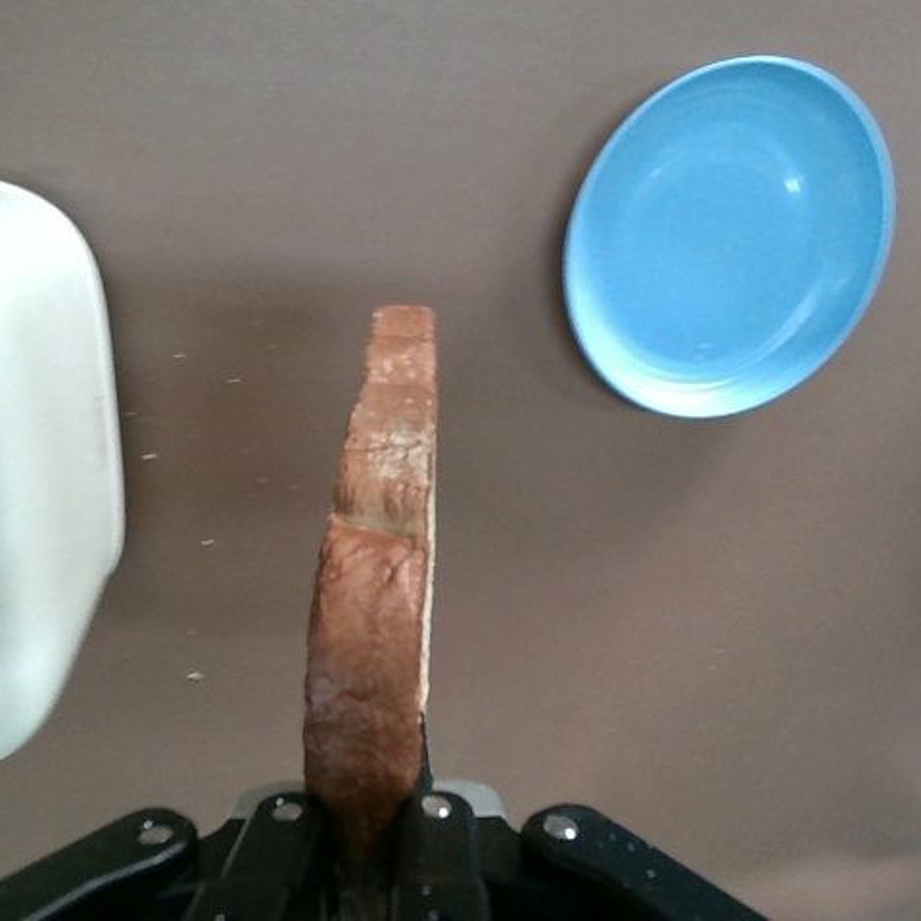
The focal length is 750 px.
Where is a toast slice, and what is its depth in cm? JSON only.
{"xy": [377, 578], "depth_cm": 11.1}
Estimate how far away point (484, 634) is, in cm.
52.5
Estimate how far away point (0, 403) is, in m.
0.251
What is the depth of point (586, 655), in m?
0.551
